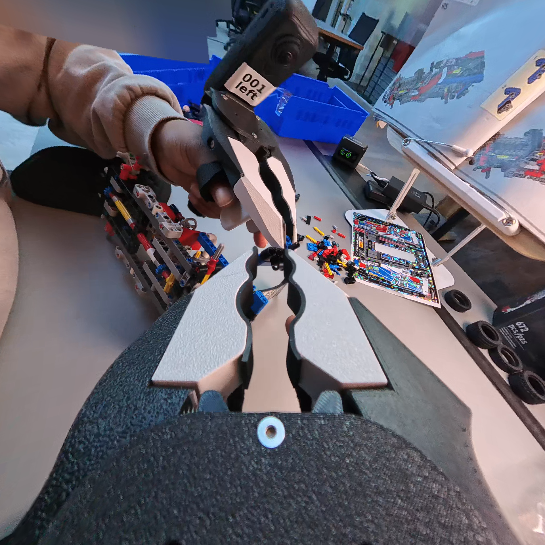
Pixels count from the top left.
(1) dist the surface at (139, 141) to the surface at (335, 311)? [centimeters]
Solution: 26.0 centimeters
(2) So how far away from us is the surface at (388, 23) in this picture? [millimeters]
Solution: 3915 millimeters
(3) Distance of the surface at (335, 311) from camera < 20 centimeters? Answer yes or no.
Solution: Yes
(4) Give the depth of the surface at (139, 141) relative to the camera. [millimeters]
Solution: 231 millimeters
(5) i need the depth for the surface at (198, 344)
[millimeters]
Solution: 74 millimeters
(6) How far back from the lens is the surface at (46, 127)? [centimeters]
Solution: 39.0 centimeters
